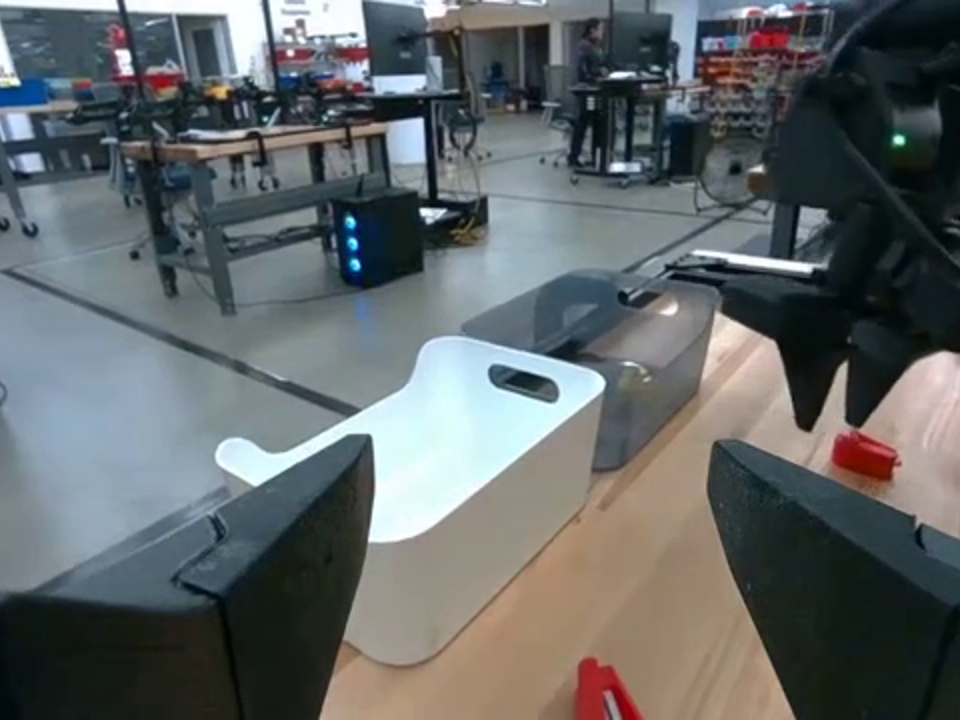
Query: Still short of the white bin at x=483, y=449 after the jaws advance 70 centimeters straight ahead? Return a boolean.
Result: false
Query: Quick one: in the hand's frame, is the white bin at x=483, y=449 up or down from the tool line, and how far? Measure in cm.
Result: 15.4 centimeters down
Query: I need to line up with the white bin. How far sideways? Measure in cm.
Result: 1.9 centimeters left
